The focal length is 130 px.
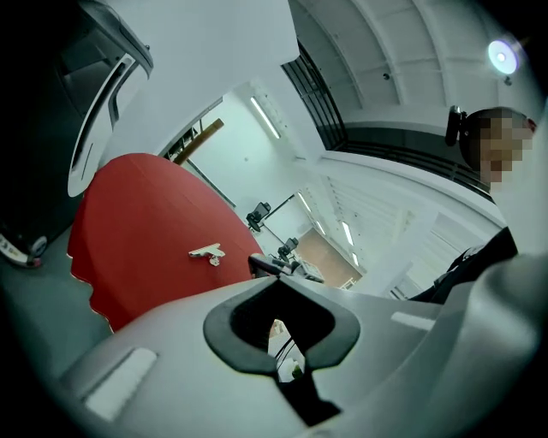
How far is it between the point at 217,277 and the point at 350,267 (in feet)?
20.80

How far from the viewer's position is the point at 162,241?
293 millimetres

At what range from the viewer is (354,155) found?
6.757 feet

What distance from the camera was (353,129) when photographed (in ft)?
12.09

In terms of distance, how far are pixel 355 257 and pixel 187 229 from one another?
5772 mm

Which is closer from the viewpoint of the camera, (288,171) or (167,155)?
(167,155)

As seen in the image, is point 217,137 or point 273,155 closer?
point 217,137

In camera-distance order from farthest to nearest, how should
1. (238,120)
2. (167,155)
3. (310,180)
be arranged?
(310,180), (238,120), (167,155)

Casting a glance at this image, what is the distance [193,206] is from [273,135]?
3.57 meters

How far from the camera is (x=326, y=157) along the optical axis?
2640 millimetres

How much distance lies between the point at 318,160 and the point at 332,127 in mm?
1113

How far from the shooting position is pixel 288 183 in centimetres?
418.0

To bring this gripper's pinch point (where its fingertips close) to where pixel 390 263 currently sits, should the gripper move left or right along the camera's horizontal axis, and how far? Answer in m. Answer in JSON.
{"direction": "right", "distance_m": 1.050}

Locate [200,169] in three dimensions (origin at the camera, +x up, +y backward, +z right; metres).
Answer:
(1.288, -3.132, -2.029)

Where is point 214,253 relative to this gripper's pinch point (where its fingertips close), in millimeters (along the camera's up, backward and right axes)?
(-82, -328, -230)

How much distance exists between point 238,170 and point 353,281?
6.20 meters

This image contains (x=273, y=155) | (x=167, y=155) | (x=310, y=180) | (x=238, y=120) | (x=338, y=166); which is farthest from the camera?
(x=310, y=180)

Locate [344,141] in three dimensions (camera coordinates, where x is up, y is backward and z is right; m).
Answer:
(2.004, -2.907, 1.841)

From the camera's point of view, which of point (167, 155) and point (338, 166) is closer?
point (167, 155)

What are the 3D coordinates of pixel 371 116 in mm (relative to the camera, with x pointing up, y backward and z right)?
(3287, -3001, 3139)

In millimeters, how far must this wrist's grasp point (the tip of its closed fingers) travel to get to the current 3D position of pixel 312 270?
230

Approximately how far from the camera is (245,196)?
394.5 centimetres

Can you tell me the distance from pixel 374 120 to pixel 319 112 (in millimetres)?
2010

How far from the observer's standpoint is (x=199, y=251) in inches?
15.30

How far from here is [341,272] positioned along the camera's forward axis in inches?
208.61

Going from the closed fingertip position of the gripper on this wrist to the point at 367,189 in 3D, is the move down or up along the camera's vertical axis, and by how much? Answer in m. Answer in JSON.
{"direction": "up", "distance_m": 0.530}

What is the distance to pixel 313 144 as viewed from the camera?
101.72 inches
